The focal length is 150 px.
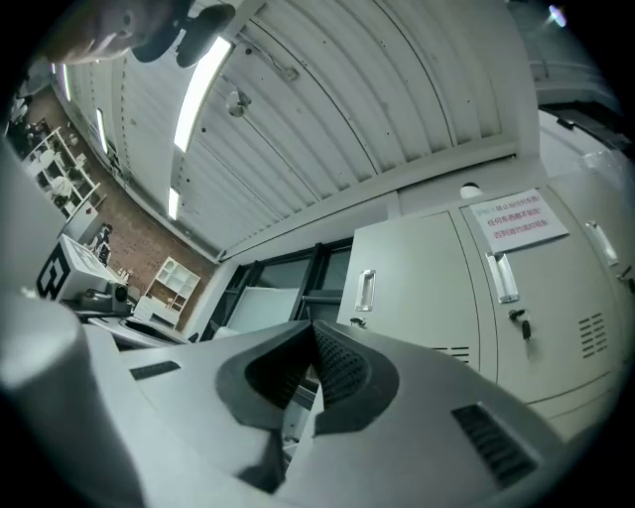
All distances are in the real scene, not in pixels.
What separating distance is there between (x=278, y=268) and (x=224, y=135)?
208.6 centimetres

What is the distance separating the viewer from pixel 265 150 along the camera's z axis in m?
1.36

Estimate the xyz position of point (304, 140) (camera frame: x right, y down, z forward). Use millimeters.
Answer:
(-102, -1010, 1199)

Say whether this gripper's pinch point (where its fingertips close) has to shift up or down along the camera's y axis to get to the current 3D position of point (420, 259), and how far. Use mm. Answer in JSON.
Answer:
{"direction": "up", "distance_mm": 32}

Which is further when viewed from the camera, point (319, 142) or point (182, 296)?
point (182, 296)

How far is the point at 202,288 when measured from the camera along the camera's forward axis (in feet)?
12.06

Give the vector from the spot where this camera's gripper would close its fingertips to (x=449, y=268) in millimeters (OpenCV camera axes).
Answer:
(277, -16, 133)

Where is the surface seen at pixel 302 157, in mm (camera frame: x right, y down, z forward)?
(-129, -920, 1344)

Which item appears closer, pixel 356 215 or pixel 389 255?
pixel 389 255

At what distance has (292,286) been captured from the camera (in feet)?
6.59

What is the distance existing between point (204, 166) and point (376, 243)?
7.978 feet

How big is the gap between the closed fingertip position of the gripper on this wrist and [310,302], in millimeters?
1406

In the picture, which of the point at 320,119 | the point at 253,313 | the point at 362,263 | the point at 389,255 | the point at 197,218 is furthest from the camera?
the point at 197,218

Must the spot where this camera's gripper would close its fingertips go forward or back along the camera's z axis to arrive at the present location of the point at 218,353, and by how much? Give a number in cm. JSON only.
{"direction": "back", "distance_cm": 5.6}

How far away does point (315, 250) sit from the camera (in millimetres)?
1820

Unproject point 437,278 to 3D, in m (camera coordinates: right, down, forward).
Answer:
(0.243, 0.057, 0.248)

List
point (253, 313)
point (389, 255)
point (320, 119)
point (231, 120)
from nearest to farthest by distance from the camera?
1. point (389, 255)
2. point (320, 119)
3. point (231, 120)
4. point (253, 313)

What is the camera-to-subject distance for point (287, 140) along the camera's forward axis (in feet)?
4.04

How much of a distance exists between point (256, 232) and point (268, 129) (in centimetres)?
188.8

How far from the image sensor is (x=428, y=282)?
0.26 metres

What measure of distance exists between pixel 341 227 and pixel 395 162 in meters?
0.82

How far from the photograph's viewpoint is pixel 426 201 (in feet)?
2.99

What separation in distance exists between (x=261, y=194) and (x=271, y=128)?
90.8 cm

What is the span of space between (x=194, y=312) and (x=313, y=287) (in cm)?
373.3

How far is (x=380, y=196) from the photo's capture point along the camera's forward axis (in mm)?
1221

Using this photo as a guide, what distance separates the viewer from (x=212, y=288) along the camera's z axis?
3.27 m

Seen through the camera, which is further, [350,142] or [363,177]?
[363,177]
